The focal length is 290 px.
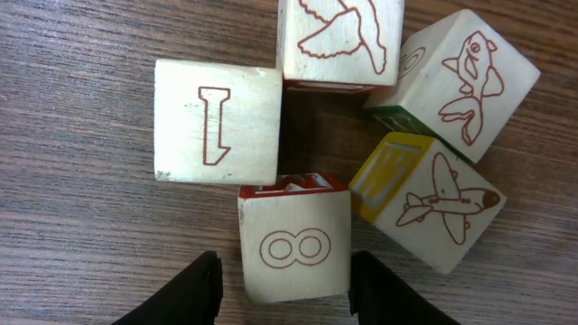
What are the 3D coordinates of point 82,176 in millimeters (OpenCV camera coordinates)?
(-70, 4, 98)

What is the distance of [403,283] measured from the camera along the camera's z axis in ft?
0.232

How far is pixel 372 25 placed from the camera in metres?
0.072

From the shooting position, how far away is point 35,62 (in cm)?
9.1

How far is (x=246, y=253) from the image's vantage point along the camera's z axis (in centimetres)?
7.8

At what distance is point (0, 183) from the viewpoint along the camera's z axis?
9.5cm

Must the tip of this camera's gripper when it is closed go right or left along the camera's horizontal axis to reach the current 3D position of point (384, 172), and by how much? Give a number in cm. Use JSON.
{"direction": "right", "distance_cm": 3.0}

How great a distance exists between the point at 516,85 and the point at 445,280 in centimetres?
8.2

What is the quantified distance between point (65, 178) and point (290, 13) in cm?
9.0

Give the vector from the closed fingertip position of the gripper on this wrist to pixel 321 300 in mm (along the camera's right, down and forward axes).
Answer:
(13, 21, 21)

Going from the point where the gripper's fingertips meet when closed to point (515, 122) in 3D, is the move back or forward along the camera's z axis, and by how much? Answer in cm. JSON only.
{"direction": "forward", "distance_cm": 1.9}

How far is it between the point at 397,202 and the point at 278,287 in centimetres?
4.0

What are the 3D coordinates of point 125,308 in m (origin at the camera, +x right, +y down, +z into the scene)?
(-0.061, 0.053, 0.107)

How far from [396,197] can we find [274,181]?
0.034 meters

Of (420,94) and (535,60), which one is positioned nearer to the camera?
(420,94)

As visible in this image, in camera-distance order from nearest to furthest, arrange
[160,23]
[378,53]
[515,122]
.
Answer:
[378,53], [160,23], [515,122]

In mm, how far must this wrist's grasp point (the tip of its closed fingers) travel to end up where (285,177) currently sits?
29

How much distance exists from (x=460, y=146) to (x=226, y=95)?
0.064 m

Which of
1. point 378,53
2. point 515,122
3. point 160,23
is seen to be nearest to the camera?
point 378,53

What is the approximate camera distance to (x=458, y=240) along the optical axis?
8.4 centimetres

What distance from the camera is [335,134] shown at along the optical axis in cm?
10.6

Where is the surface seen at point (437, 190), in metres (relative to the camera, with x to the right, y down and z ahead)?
(0.041, 0.007, 0.081)

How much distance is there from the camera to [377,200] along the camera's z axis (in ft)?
0.278

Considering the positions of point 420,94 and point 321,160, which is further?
point 321,160

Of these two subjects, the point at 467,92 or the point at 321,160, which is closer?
the point at 467,92

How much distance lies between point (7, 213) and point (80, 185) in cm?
2.5

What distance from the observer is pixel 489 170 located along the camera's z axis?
11.6cm
